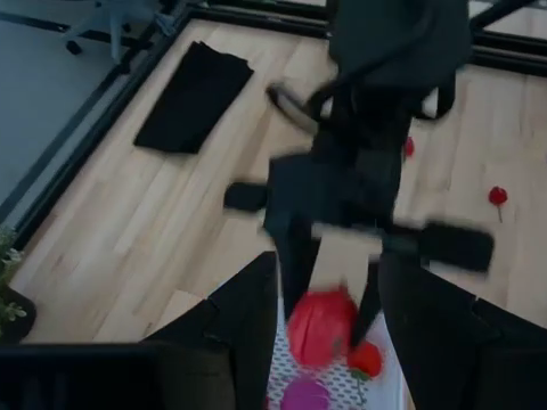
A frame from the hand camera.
depth reading for the point at (435, 388) ... 7.2 centimeters
depth reading for the point at (76, 108) ... 195.6 centimeters
depth reading for the point at (87, 268) ... 53.9 centimeters
depth reading for the point at (176, 101) ... 65.9 centimeters
depth reading for the point at (173, 231) ... 55.1 centimeters
depth reading for the point at (188, 104) ... 65.5 centimeters
